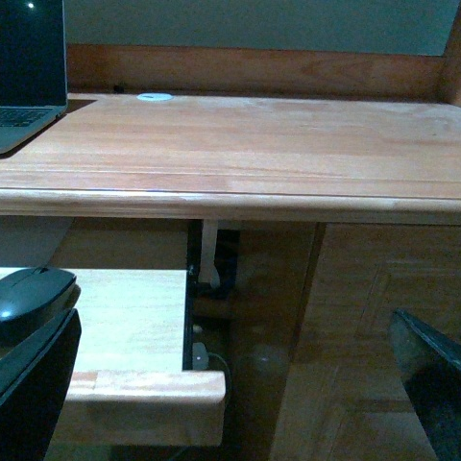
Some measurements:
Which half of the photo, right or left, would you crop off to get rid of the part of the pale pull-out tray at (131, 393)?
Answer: left
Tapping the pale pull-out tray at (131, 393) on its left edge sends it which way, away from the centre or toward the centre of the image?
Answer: toward the centre
